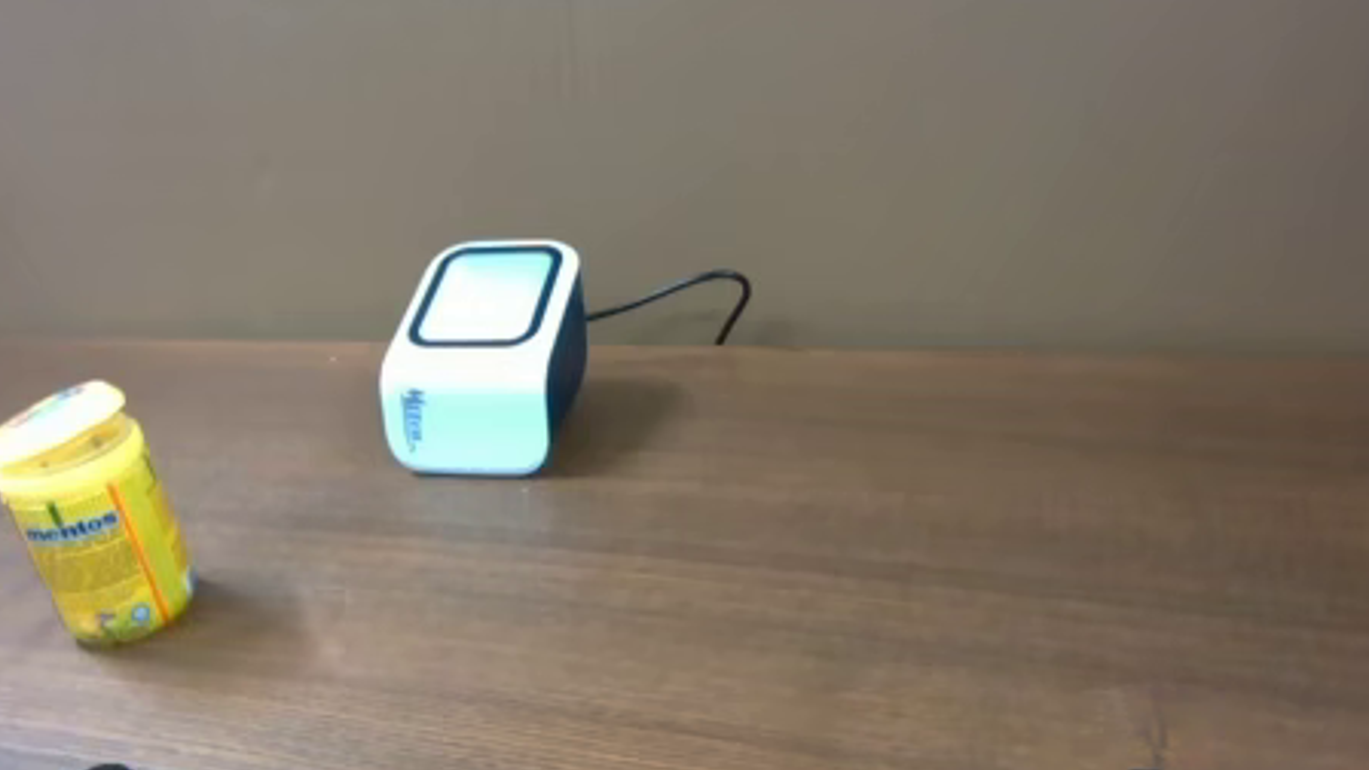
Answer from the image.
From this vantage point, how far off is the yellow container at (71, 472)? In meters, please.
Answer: 0.381m
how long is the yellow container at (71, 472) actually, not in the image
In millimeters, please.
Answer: 102mm
